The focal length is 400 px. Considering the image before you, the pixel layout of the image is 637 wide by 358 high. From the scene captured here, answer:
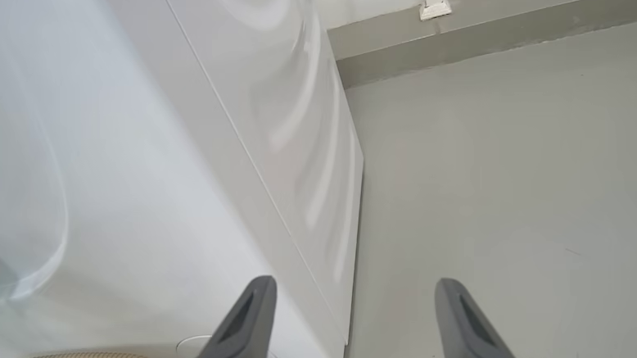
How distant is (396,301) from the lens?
47.2 cm

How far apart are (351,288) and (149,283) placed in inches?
9.61

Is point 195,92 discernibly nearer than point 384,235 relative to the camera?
Yes

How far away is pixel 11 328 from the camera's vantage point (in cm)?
40.5

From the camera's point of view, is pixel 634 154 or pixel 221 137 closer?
pixel 221 137

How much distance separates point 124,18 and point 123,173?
92mm

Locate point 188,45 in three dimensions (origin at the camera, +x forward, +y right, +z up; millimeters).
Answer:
(249, -75, 77)

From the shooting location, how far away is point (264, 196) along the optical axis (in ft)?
1.012

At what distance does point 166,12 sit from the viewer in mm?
235

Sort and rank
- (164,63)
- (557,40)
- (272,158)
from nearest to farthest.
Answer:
(164,63) → (272,158) → (557,40)

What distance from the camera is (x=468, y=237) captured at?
0.511m

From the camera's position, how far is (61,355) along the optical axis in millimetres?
399

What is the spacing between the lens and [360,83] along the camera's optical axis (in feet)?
3.091

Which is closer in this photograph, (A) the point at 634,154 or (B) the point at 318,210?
(B) the point at 318,210

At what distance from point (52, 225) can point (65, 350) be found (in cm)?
19.5

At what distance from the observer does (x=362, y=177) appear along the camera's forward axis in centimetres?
67.6

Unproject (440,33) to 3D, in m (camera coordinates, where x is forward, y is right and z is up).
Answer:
(0.865, 0.255, 0.302)

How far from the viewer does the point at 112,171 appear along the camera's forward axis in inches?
10.02

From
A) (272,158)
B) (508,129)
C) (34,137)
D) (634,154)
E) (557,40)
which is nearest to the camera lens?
(34,137)

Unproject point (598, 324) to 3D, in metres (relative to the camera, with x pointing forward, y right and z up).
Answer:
(0.370, 0.277, -0.142)

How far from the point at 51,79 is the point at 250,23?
161 millimetres

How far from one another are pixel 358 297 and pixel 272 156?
247mm

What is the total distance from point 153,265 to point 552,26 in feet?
2.856
